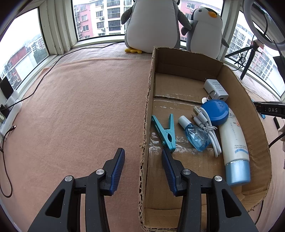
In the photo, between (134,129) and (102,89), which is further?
(102,89)

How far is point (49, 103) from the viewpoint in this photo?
17.4 cm

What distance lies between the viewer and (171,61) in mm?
198

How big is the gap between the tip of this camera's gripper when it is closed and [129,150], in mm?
17

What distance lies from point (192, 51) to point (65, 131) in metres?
0.412

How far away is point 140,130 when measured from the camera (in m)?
0.150

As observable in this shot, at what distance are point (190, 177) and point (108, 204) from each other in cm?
9.7

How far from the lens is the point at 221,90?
166 millimetres

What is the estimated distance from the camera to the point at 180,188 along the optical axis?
6.3 centimetres

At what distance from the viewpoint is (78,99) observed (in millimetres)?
179

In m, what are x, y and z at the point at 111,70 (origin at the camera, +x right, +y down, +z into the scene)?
(-0.074, -0.121, 0.231)

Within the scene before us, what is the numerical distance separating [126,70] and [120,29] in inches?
11.93

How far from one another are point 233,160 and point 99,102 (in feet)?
0.709

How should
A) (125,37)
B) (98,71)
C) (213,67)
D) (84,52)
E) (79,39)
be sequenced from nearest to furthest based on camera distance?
1. (213,67)
2. (98,71)
3. (125,37)
4. (84,52)
5. (79,39)

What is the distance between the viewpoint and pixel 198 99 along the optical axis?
0.598 ft

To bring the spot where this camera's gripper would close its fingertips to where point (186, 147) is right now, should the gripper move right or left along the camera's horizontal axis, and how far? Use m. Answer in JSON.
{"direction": "right", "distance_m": 0.056}

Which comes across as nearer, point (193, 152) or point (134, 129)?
point (193, 152)

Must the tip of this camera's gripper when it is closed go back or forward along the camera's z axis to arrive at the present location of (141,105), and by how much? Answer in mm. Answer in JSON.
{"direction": "forward", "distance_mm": 42}

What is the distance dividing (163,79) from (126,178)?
18.4 centimetres

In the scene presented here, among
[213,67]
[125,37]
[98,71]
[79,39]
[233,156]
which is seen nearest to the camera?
[233,156]

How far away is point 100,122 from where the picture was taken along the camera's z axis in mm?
155

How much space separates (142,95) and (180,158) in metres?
0.120

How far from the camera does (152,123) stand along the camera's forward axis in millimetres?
148

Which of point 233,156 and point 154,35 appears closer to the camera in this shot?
point 233,156

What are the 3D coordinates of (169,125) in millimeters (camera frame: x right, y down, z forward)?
(35, 6, 144)

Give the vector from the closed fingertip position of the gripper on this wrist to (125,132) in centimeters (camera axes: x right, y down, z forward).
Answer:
(-2.3, -1.9, 1.7)

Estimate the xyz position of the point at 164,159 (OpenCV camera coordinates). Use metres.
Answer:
(0.022, 0.039, 0.105)
